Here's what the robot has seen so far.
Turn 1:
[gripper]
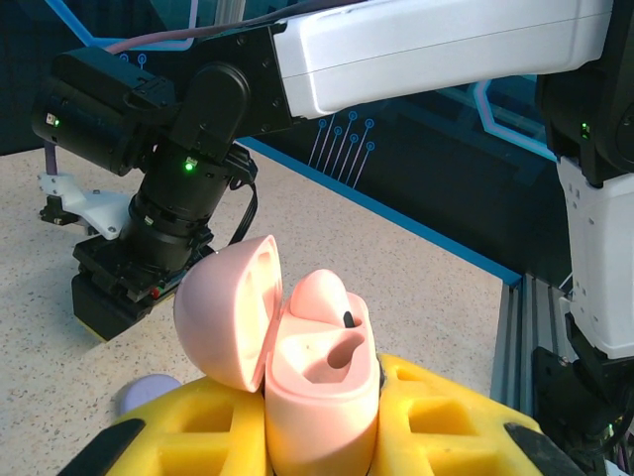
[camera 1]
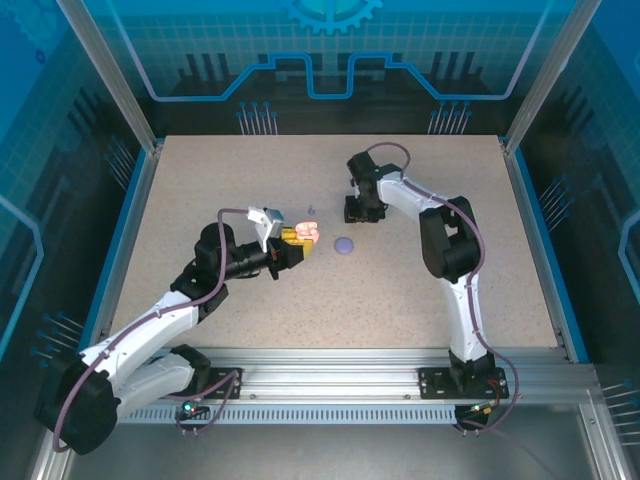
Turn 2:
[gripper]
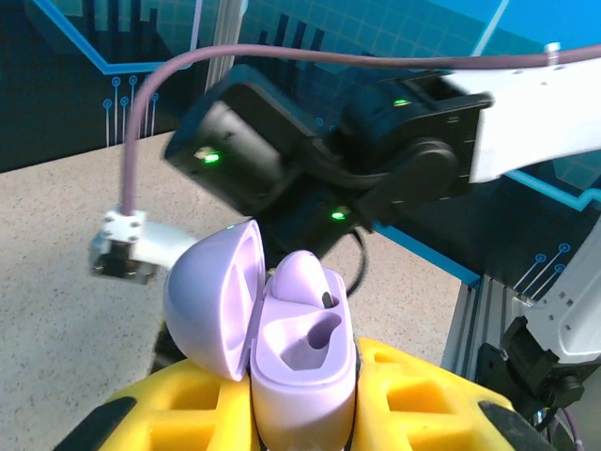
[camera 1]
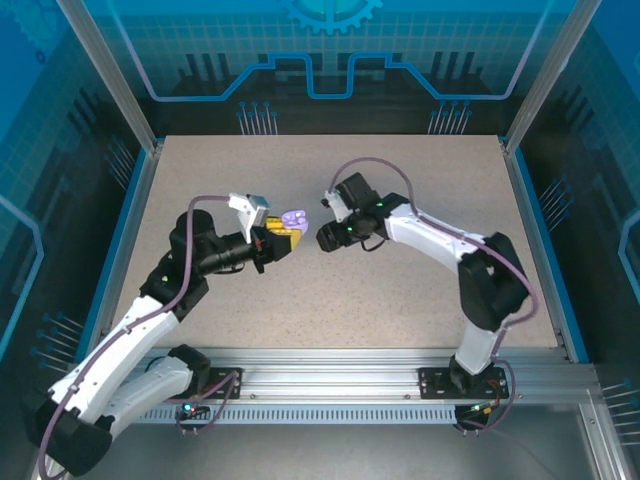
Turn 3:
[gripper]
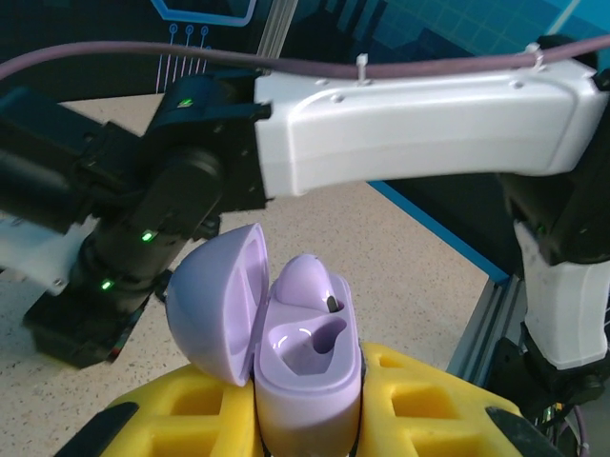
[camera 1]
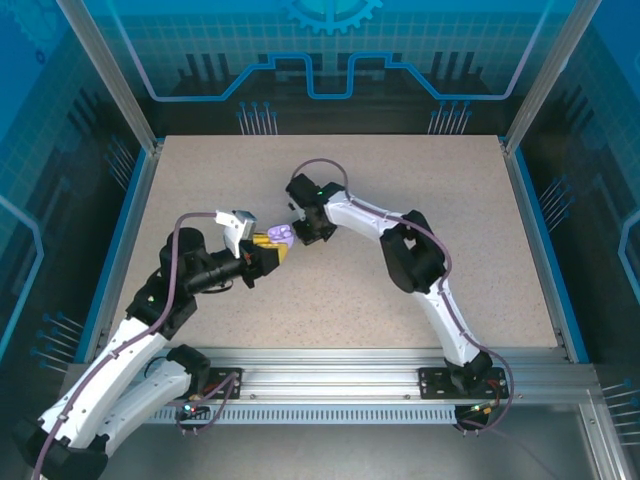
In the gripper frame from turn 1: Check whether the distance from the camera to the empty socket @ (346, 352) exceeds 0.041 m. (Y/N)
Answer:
Y
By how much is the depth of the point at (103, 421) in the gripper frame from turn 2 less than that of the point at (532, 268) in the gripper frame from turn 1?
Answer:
0.648 m
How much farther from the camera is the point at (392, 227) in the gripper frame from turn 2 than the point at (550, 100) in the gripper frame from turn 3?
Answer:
0.625 m
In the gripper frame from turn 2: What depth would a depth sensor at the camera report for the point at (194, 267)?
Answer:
about 0.068 m
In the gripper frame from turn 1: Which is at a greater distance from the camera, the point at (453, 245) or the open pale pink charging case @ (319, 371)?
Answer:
the point at (453, 245)
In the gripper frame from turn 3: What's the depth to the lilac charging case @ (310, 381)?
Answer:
about 0.063 m
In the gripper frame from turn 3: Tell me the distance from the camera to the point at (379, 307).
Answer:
about 0.532 m
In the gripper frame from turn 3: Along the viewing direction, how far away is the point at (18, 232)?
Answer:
about 0.264 m
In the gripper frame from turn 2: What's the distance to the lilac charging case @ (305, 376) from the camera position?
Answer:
about 0.063 m
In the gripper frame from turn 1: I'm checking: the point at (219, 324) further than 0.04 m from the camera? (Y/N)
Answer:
Y
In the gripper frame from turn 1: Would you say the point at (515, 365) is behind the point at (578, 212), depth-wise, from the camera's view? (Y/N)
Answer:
Y
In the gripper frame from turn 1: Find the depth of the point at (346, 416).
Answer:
about 0.060 m
